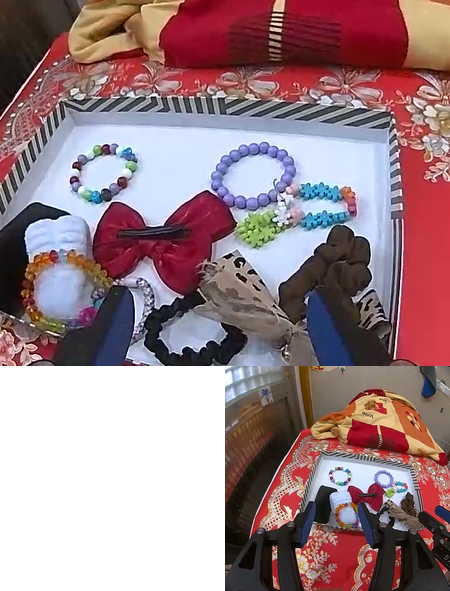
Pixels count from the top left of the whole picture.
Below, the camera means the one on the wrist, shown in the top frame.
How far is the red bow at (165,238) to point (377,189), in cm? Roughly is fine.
It's about 17 cm.
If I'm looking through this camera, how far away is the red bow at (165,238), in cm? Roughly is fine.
Looks like 27 cm.
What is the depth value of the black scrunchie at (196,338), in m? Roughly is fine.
About 0.24 m from the camera.
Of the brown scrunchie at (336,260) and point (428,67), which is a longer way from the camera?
Point (428,67) lies farther out.
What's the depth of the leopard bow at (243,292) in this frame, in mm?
It's roughly 217 mm from the lens.
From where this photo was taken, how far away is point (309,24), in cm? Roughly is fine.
I'd estimate 37 cm.
